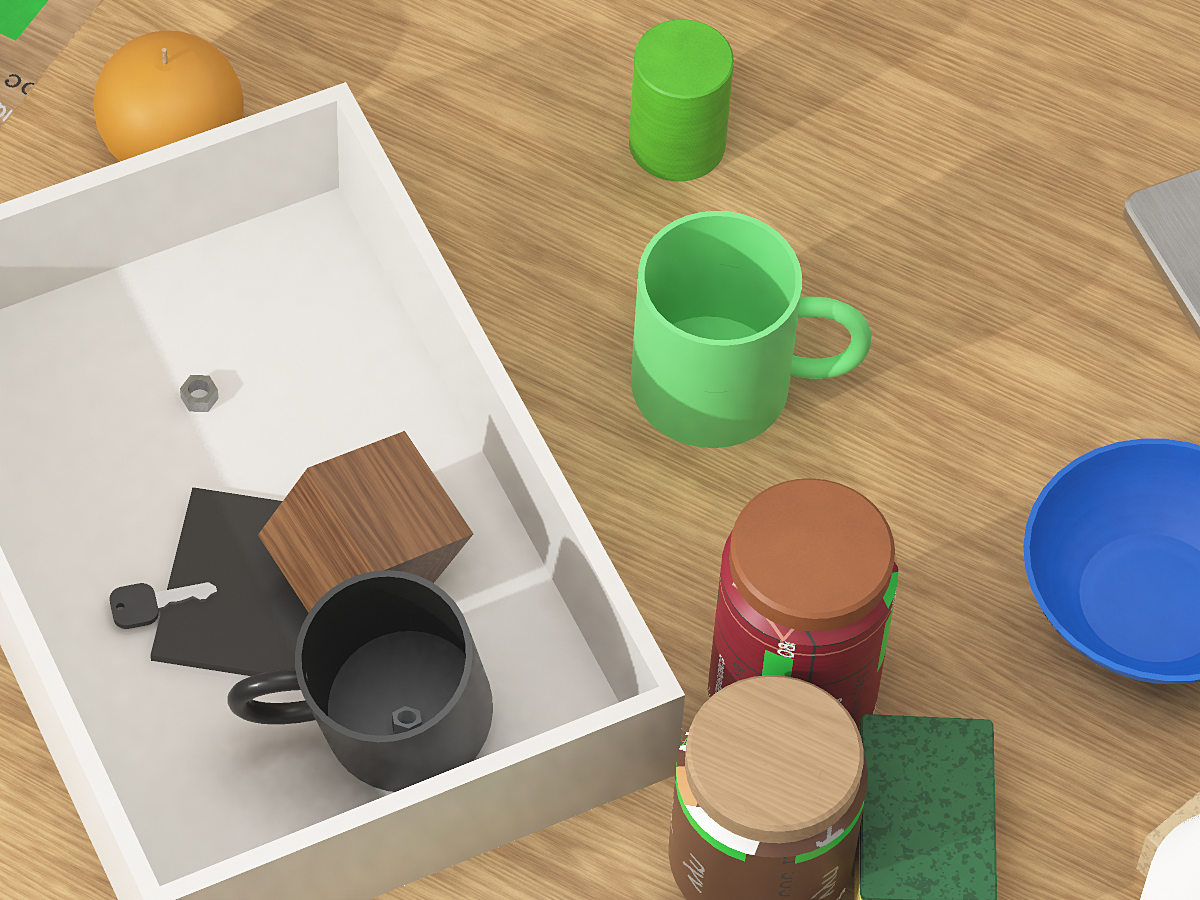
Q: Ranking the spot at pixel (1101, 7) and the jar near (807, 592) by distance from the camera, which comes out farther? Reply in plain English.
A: The farther one is the spot at pixel (1101, 7).
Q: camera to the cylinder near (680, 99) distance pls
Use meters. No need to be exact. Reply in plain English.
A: It's roughly 2.1 m from the lens.
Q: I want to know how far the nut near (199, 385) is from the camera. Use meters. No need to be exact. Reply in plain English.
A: I'd estimate 2.1 m.
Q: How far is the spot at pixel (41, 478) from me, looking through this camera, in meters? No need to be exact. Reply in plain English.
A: 2.1 m from the camera.
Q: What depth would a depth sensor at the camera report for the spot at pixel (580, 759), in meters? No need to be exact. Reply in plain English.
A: 2.0 m or so.
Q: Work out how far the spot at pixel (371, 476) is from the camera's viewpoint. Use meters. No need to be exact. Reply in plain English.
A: Estimated at 2.0 m.
